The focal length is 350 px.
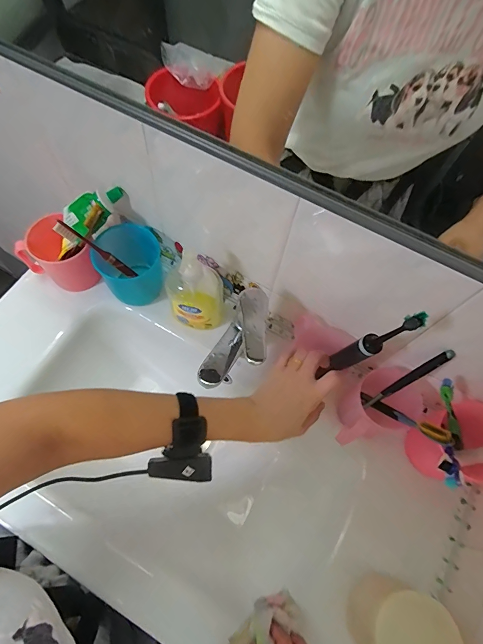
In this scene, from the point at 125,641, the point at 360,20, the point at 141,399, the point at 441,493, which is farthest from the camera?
the point at 441,493

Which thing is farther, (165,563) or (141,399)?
(165,563)

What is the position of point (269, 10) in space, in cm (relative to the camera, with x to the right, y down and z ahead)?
(2.7, -31.2, 38.9)

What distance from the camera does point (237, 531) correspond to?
0.52 m

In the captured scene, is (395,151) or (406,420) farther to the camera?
(395,151)

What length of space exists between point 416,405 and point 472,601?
23.5 centimetres

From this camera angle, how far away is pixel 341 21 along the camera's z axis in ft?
1.32

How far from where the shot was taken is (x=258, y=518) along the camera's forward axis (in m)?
0.53

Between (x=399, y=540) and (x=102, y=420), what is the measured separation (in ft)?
1.59

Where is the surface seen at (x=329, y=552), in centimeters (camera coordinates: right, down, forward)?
(12.5, 33.1, 48.4)

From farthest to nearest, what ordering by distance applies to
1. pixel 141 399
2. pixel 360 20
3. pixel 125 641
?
pixel 125 641
pixel 360 20
pixel 141 399

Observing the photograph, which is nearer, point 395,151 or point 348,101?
point 348,101

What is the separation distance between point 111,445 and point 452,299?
1.248ft

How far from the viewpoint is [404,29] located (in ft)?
1.31

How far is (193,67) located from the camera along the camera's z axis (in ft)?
5.33

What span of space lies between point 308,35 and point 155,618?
71.5cm

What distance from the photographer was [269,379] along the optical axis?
0.43 m

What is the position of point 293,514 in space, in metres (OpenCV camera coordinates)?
(0.079, 0.297, 0.521)

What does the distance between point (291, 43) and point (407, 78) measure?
0.14 meters

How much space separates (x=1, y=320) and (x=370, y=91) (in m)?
0.64

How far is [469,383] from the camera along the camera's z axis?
473 millimetres

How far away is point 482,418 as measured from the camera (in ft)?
1.68

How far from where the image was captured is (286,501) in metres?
0.54
